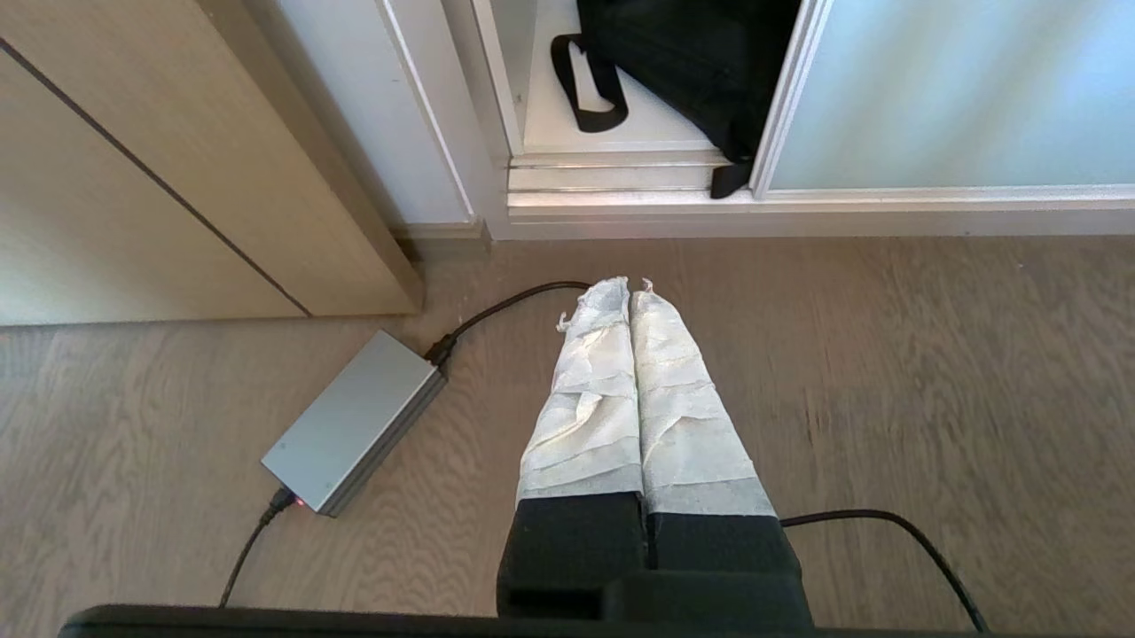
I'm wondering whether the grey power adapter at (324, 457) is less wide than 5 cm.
No.
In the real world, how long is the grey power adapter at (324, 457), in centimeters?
21.9 cm.
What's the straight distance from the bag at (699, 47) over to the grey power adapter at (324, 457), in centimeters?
72.1 cm.
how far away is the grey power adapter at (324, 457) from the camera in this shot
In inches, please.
27.6 in.
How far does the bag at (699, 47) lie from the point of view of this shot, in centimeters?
77.4 cm.
